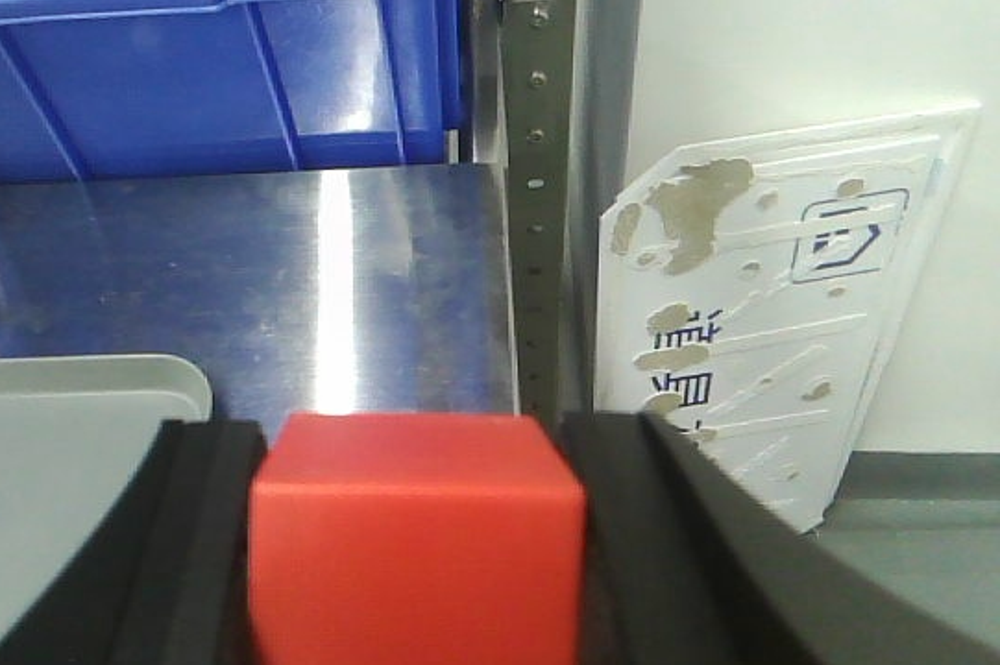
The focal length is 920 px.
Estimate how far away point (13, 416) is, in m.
0.434
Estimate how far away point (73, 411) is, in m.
0.433
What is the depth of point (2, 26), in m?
0.480
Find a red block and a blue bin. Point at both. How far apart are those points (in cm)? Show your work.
Red block: at (414, 538), depth ≈ 9.2 cm
Blue bin: at (280, 32), depth ≈ 48.4 cm
Offset in the image plane ≈ 15.1 cm
Depth offset = 48.4 − 9.2 = 39.2 cm
Straight-line distance = √(offset in the image plane² + depth offset²) = √(15.1² + 39.2²) = 42.0 cm
